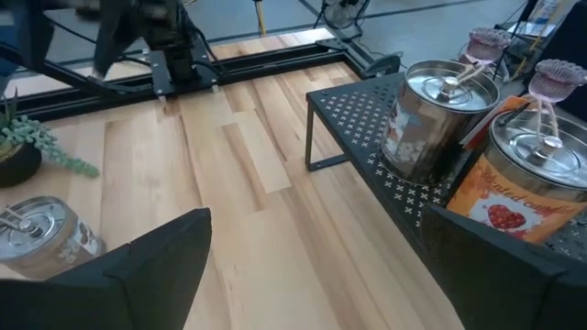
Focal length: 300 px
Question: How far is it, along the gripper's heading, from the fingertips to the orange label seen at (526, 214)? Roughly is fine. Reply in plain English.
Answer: Moving straight along its axis, the tool tip reaches the level of the orange label seen at (526, 214) after 8 centimetres.

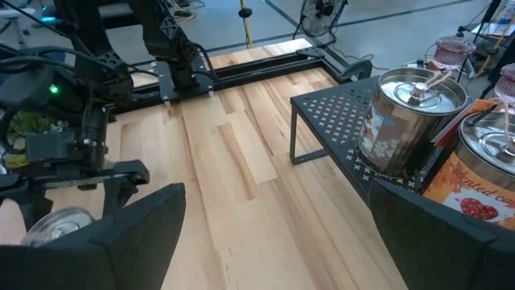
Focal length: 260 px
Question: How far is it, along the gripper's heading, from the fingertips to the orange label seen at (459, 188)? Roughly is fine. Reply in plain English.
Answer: Moving straight along its axis, the tool tip reaches the level of the orange label seen at (459, 188) after 8 centimetres.

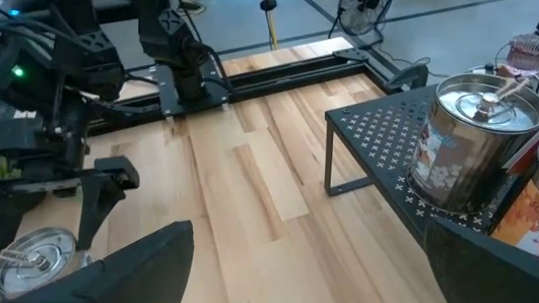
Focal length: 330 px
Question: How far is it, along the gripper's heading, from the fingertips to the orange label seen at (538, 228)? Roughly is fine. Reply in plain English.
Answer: Moving straight along its axis, the tool tip reaches the level of the orange label seen at (538, 228) after 8 centimetres.

